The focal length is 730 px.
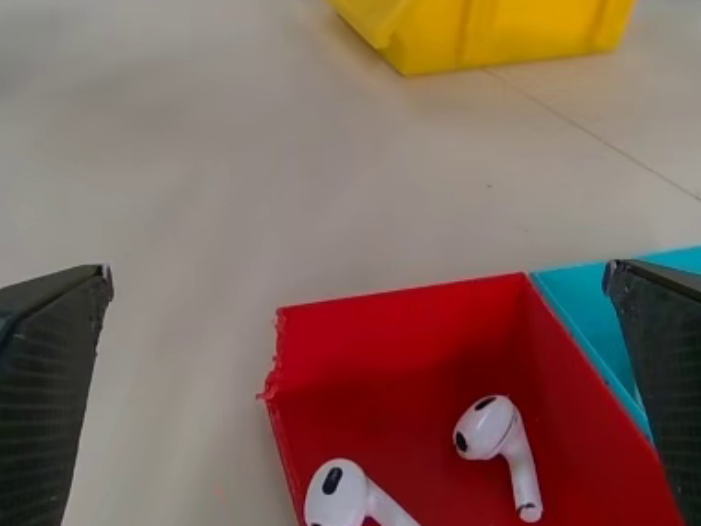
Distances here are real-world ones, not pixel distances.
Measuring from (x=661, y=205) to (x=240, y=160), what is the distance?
20.4cm

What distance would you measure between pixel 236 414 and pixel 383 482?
5.2 cm

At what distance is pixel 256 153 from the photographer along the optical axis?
1.181 ft

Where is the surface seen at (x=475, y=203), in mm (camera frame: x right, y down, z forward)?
(59, -28, 342)

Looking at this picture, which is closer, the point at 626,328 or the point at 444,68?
the point at 626,328

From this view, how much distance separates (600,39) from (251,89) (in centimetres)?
21.9

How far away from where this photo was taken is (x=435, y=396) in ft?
0.793

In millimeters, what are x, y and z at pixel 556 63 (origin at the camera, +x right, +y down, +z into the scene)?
(132, -129, 463)

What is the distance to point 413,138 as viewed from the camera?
1.270ft

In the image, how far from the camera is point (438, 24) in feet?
1.292

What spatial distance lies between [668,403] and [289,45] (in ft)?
1.358

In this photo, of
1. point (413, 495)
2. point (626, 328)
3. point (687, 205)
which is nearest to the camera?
point (626, 328)

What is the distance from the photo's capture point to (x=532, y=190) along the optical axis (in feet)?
1.163

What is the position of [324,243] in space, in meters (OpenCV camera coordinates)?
(-0.011, -0.008, 0.306)

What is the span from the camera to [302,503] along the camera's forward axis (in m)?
0.210

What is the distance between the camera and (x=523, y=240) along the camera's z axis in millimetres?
321

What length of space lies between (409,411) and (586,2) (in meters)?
0.292

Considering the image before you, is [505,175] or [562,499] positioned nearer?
[562,499]

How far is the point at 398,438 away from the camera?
0.229m

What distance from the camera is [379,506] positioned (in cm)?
20.2

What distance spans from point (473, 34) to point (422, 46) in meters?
0.029

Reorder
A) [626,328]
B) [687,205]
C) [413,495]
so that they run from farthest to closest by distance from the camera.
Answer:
[687,205]
[413,495]
[626,328]

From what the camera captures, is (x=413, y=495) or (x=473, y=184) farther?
(x=473, y=184)
